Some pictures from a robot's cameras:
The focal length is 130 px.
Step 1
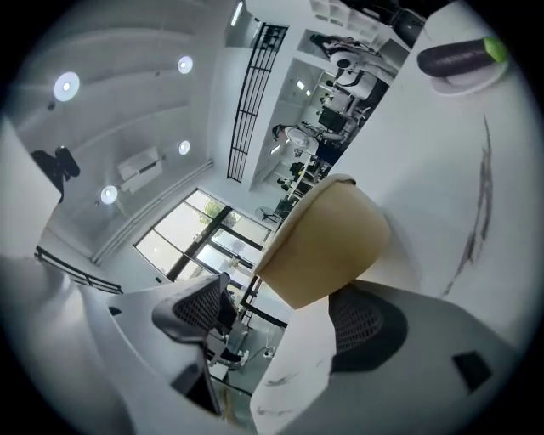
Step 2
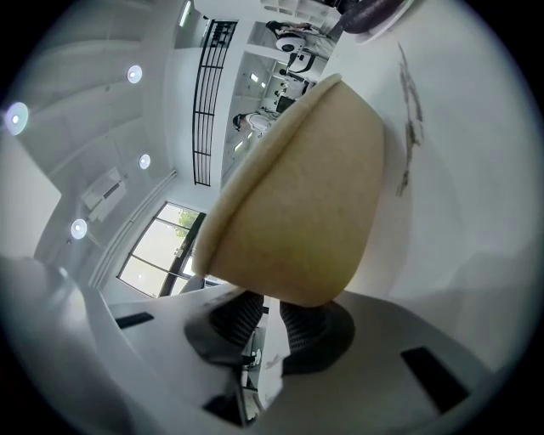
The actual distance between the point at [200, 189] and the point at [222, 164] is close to 5 ft.
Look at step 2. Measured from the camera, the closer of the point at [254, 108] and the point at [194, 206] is the point at [194, 206].
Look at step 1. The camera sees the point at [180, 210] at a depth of 14 ft.
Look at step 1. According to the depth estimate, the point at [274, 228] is 16 ft from the camera.
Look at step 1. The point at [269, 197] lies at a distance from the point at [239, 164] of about 7 ft.
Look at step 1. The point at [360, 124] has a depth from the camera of 7 ft.
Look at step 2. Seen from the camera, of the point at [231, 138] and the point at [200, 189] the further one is the point at [200, 189].
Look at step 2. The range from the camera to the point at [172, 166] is 15 ft.
